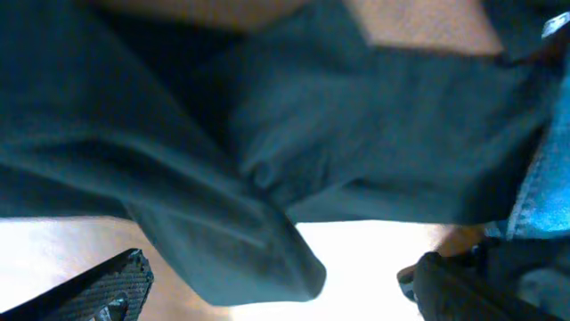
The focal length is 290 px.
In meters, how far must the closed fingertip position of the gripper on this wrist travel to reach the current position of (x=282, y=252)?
0.172

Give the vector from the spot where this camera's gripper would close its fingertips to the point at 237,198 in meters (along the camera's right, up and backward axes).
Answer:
(-0.037, 0.003, -0.141)

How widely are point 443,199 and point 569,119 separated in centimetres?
10.7

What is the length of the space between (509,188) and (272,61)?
24.0 centimetres

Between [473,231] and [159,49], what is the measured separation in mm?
329

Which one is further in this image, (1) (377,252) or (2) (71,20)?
(1) (377,252)

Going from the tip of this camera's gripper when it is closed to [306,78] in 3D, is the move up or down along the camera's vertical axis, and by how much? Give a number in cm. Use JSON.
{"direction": "up", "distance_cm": 9.6}

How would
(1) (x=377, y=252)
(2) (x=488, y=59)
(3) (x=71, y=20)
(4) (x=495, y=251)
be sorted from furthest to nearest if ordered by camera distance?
(1) (x=377, y=252) → (4) (x=495, y=251) → (2) (x=488, y=59) → (3) (x=71, y=20)

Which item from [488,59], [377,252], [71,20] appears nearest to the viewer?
[71,20]

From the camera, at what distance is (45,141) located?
7.74 inches

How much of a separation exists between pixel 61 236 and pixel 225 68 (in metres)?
0.216

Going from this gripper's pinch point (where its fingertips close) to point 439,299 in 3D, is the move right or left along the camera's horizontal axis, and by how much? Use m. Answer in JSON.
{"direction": "right", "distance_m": 0.046}

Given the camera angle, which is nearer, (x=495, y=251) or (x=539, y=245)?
(x=539, y=245)

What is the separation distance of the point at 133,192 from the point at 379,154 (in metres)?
0.197

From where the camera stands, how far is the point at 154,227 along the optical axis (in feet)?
0.789

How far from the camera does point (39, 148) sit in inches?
7.74

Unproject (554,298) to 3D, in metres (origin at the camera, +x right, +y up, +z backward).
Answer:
(0.209, -0.106, -0.221)

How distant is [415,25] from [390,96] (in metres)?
0.054

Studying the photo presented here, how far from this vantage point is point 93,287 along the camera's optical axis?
0.227 ft

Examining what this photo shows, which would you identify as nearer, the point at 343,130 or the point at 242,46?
the point at 242,46

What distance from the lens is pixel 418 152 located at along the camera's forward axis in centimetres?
24.5

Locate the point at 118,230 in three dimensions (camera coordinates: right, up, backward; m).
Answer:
(-0.149, -0.065, -0.262)

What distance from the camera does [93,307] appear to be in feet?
0.229

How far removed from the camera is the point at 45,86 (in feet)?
0.652

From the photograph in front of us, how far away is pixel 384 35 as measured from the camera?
214 mm

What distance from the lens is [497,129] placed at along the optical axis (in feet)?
0.784

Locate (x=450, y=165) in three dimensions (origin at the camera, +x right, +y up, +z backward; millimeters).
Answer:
(146, -5, -250)
